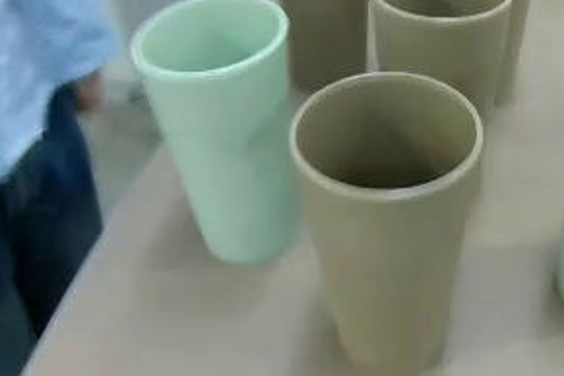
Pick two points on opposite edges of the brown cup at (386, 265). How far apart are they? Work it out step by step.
Real span ≈ 18.1 cm
Opposite edges: (386, 74), (386, 371)
Span in pixels = 371 - 74 = 297 px
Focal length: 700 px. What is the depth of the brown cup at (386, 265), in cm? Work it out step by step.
Depth = focal length · real span / span in pixels = 700 · 18.1 / 297 = 42.7 cm
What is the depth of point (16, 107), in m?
0.588
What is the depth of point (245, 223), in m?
0.485
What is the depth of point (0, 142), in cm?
56.9
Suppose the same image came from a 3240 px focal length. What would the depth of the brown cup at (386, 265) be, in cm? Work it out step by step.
Depth = focal length · real span / span in pixels = 3240 · 18.1 / 297 = 197.5 cm
